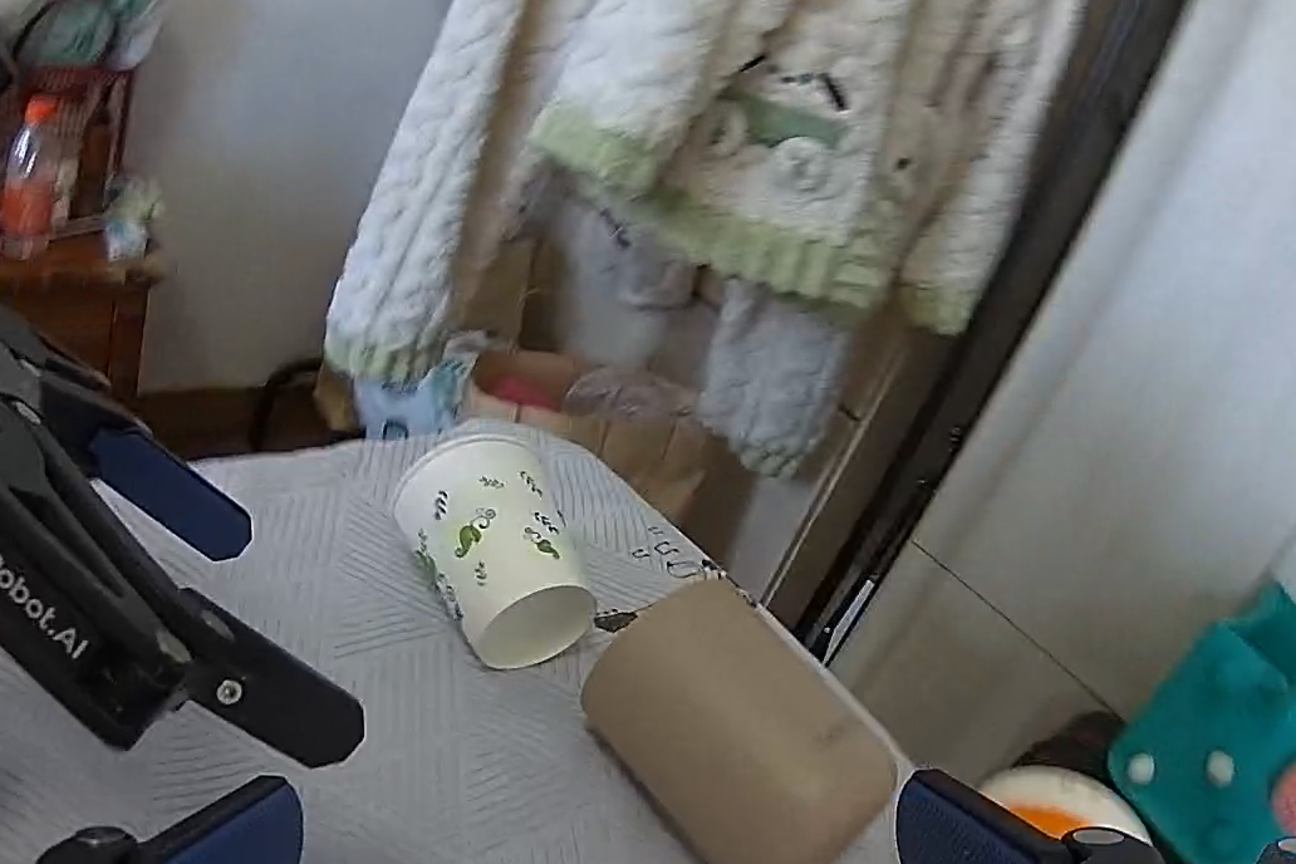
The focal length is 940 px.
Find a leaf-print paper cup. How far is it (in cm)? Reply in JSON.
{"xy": [479, 520], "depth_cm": 36.9}
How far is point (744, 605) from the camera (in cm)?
34.4
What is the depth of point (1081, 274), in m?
0.830
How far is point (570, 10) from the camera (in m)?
0.833
